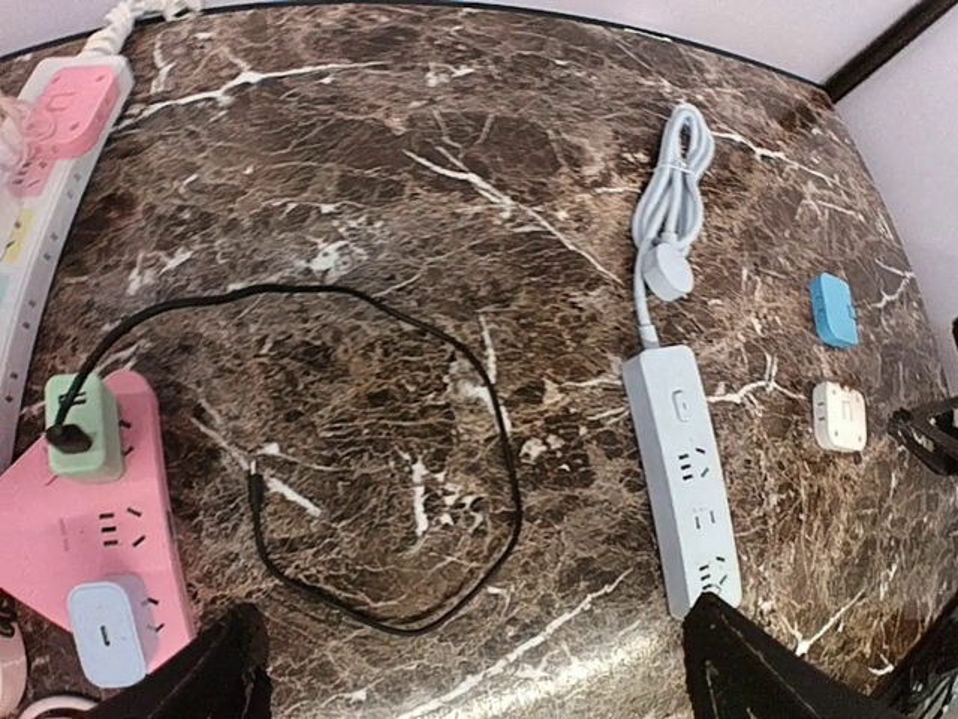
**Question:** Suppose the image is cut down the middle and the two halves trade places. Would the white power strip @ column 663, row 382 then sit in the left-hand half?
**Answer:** Yes.

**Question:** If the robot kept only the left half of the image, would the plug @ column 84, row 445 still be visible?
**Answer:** Yes.

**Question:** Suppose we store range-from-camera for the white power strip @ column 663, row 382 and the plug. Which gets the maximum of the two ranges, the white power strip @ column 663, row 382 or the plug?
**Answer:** The white power strip.

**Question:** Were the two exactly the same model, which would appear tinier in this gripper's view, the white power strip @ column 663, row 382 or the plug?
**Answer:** The white power strip.

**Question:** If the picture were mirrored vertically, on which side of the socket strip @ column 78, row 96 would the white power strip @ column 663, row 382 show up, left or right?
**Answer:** Right.

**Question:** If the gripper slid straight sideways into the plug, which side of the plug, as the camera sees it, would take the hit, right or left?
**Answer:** Right.

